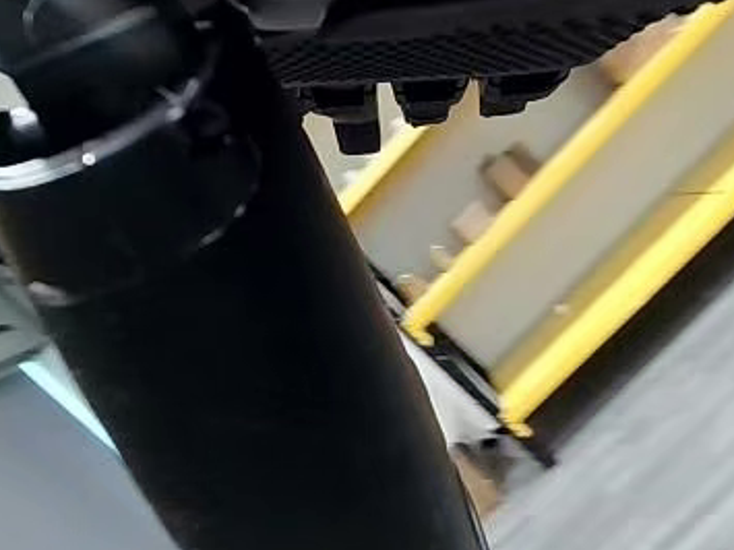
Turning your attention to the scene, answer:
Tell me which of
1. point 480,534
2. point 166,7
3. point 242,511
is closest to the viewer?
point 166,7

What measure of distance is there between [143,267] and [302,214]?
0.017 m

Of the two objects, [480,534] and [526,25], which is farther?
[480,534]

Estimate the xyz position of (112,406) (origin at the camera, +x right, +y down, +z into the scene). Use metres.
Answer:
(-0.028, 0.014, 0.069)

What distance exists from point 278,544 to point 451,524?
2.3 cm

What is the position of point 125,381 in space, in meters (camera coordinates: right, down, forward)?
(-0.025, 0.011, 0.066)

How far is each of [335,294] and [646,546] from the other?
137.6 centimetres

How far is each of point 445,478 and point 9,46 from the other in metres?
0.070

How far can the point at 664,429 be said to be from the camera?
144.4 centimetres

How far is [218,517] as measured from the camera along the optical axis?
0.245 ft

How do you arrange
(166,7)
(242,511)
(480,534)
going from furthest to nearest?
(480,534) > (242,511) > (166,7)

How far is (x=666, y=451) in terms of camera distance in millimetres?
1378

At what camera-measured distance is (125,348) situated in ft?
0.211

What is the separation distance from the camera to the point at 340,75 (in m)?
0.075

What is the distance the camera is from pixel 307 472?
0.237 ft

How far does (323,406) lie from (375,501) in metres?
0.015

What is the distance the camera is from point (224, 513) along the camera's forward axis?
0.074 m

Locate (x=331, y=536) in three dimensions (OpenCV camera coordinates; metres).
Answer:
(-0.004, 0.031, 0.076)

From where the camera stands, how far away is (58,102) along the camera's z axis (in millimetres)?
56

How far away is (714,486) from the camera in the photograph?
3.929 ft

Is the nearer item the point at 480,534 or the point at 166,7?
the point at 166,7

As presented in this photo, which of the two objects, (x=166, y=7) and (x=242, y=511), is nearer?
(x=166, y=7)
